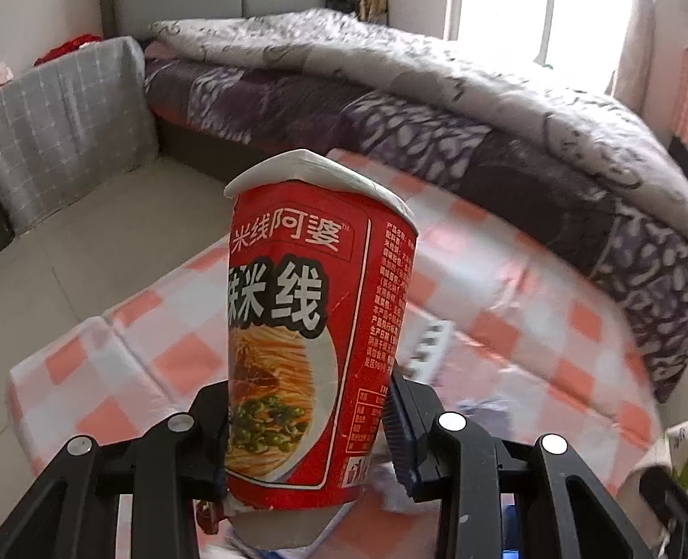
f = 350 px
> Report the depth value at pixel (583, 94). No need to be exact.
100 cm.
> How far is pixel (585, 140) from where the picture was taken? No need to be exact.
46 cm.
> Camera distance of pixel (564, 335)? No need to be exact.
35 cm.
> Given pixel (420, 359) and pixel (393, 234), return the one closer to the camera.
Pixel (393, 234).
